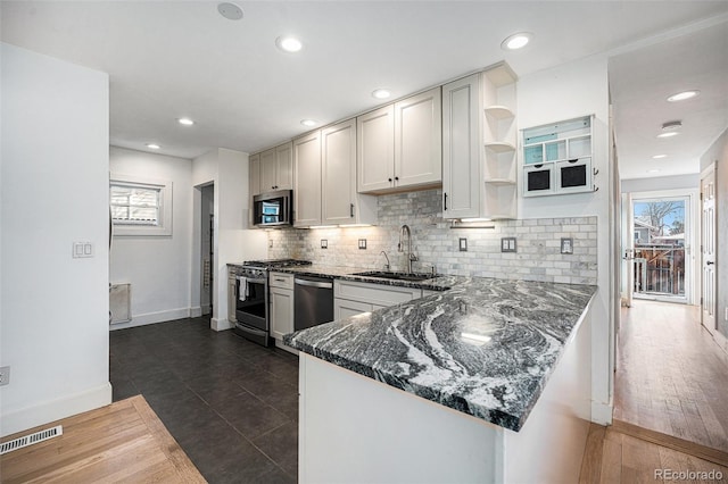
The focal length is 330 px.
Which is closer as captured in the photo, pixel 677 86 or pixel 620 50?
pixel 620 50

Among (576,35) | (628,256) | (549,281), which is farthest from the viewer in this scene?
(628,256)

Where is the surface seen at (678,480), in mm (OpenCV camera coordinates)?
(1610, 1220, 1688)

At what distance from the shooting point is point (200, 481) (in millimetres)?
1655

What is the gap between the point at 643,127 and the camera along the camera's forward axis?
12.0 feet

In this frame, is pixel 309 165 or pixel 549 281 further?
pixel 309 165

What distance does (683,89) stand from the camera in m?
2.75

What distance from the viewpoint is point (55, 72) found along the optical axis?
2271 millimetres

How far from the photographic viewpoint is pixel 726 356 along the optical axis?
11.2 feet

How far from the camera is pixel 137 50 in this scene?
218 centimetres

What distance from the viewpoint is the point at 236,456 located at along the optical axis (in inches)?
72.8

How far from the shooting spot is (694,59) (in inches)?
89.0

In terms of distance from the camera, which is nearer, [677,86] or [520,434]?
[520,434]

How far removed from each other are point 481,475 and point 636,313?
6509mm

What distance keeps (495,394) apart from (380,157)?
2631mm

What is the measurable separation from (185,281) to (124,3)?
4.10 metres

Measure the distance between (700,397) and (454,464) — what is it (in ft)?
10.2

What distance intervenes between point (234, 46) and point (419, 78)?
1322 mm

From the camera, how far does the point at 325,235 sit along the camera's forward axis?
4121 mm

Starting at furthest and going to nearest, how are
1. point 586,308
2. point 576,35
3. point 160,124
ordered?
point 160,124 > point 576,35 > point 586,308

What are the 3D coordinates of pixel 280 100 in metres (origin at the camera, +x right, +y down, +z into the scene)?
(-0.75, -1.27, 2.96)

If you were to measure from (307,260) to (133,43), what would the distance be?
9.17ft

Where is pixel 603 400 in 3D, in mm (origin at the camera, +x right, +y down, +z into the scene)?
(1604, 1063, 2209)
